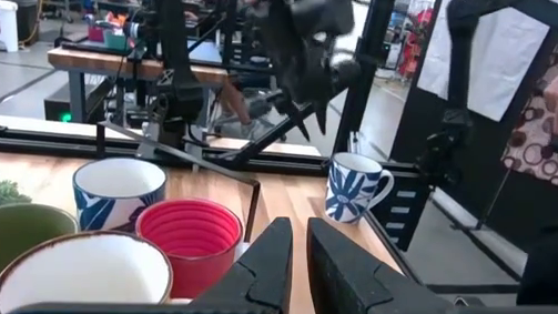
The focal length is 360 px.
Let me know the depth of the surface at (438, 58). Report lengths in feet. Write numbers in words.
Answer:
Nine feet.
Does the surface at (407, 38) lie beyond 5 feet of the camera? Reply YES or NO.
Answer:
YES.
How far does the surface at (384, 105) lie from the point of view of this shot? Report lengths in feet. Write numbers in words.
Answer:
Thirteen feet.
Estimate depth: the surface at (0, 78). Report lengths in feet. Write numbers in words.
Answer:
Thirteen feet.
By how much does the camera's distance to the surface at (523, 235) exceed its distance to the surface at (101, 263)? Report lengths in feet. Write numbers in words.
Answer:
Six feet.
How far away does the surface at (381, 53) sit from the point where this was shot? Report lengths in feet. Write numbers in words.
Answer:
Two feet.
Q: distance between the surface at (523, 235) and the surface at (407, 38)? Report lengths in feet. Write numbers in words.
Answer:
Eight feet.
